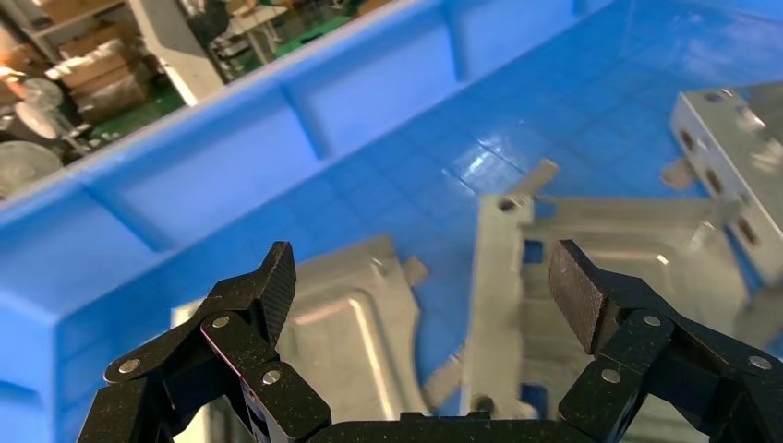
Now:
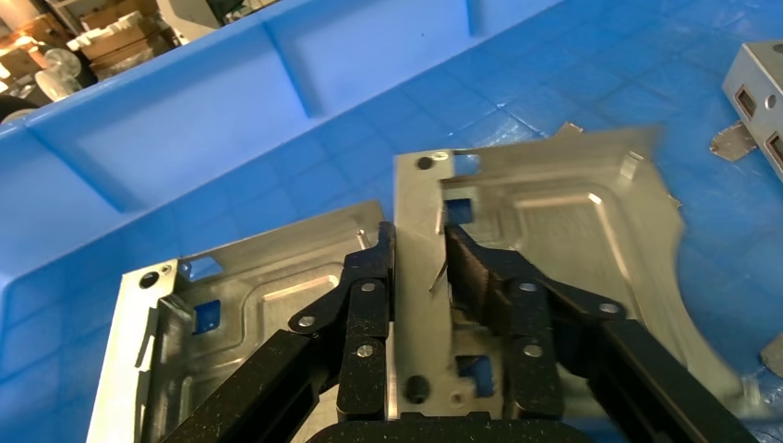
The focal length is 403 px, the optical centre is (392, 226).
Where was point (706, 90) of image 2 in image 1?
[658, 128]
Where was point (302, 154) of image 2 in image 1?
[314, 192]
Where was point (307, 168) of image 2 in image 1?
[319, 205]
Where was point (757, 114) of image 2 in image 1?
[695, 150]
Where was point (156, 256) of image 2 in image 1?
[192, 290]
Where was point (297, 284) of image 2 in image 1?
[323, 309]
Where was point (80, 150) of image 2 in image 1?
[122, 201]
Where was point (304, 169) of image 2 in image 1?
[317, 206]
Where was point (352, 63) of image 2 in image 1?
[355, 111]
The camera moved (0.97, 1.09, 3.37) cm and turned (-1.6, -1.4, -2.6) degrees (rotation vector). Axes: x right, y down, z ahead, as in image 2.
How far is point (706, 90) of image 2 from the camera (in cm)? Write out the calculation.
Same point in image 1: (658, 128)
Lens distortion: small
Without the rotation = (658, 128) rotated by (1.6, 1.4, 2.6) degrees = (679, 127)
Disparity in y = 127 − 90 = 37 px
Pixels from centre = 127 − 226 = -99 px
Depth = (focal length × move down − pixels from centre × move ahead) ÷ disparity = (403 × 1.09 − (-99) × 3.37) ÷ 37 = (439.27 − (-333.63)) ÷ 37 = 772.9 ÷ 37 = 20.9 cm
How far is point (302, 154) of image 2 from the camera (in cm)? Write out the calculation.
Same point in image 1: (314, 192)
Lens distortion: small
Without the rotation = (314, 192) rotated by (1.6, 1.4, 2.6) degrees = (326, 178)
Disparity in x = 326 − 302 = 24 px
Pixels from centre = 326 − 392 = -66 px
Depth = (focal length × move right − pixels from centre × move ahead) ÷ disparity = (403 × 0.97 − (-66) × 3.37) ÷ 24 = (390.91 − (-222.42)) ÷ 24 = 613.33 ÷ 24 = 25.6 cm
